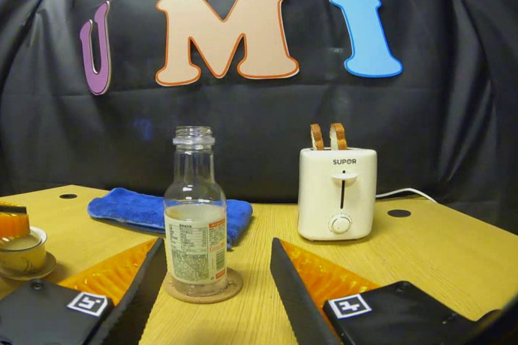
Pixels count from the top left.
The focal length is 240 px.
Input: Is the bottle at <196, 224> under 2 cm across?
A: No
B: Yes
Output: A
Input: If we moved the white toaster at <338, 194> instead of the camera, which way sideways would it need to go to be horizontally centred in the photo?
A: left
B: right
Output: A
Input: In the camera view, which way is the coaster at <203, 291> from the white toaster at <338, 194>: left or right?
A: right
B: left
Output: B
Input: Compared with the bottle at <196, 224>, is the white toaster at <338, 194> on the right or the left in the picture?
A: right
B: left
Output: A
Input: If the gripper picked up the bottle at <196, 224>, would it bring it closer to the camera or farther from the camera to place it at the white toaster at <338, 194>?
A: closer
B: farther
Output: B
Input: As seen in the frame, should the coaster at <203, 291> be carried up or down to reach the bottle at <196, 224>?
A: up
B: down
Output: A
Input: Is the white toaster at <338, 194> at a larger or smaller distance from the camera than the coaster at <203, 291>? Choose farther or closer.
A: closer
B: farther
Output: B
